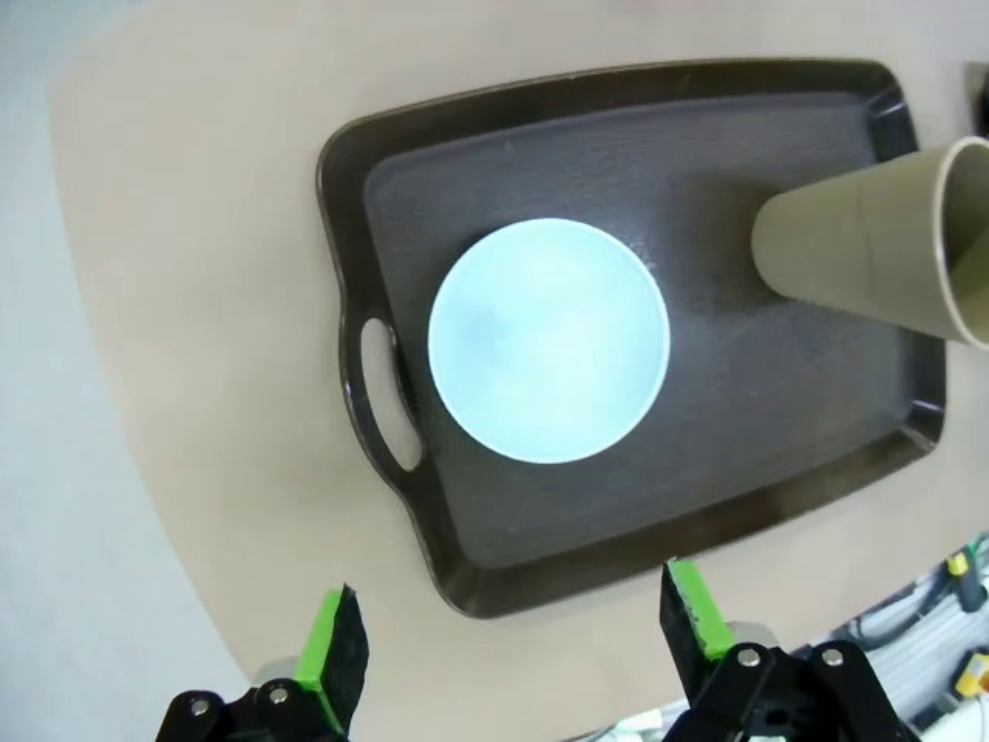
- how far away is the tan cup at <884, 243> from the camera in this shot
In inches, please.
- ~7.2 in
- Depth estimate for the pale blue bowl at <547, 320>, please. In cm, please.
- ~27.4 cm
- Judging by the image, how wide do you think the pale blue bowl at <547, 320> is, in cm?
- ~11.5 cm
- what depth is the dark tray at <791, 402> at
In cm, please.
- ~33.3 cm
